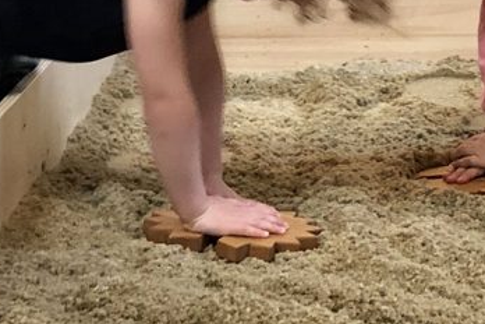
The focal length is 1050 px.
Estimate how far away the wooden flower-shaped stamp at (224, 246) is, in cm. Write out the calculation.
Endpoints: (143, 233), (319, 236)
Actual size ~ 18.1 cm
Size in pixels = sqrt((319 - 143)**2 + (236 - 233)**2) = 176 px
Depth = focal length * actual size / size in pixels = 1050 * 18.1 / 176 = 108.0 cm
